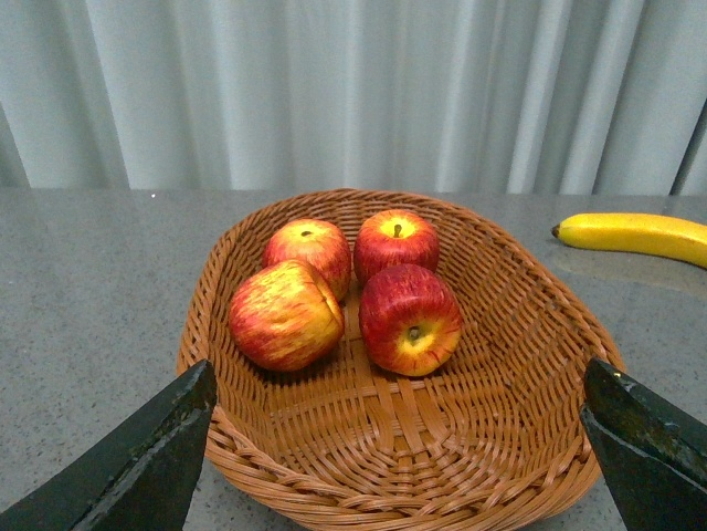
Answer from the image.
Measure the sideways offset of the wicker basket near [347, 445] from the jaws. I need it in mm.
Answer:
left by 12
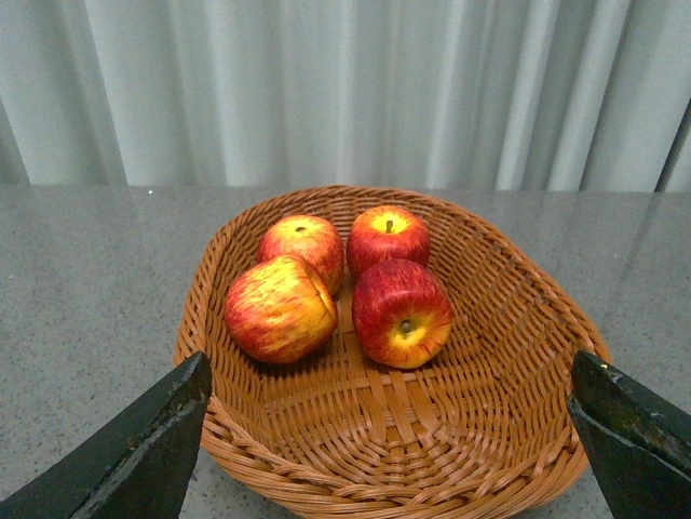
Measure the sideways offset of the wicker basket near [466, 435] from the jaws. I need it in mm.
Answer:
right by 61
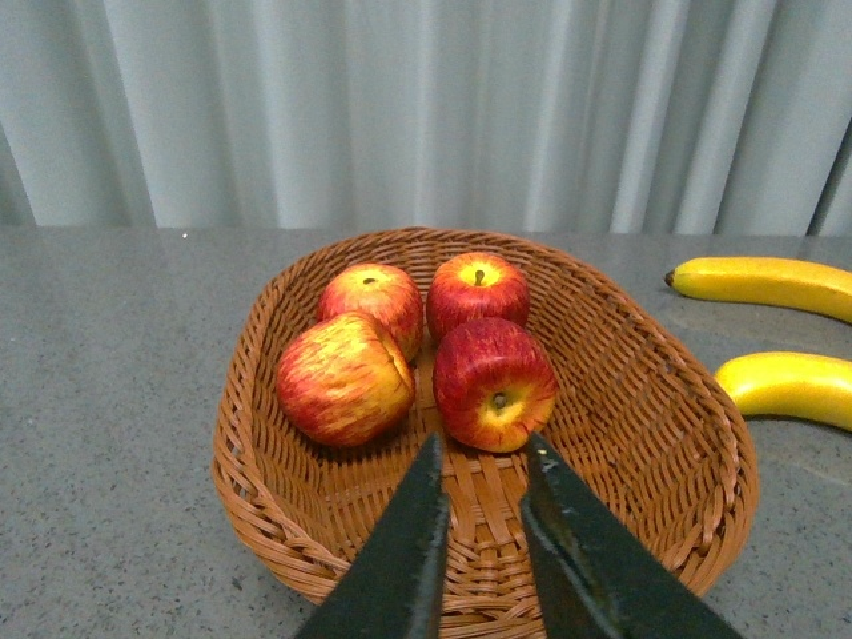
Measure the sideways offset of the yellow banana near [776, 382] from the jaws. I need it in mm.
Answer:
right by 209
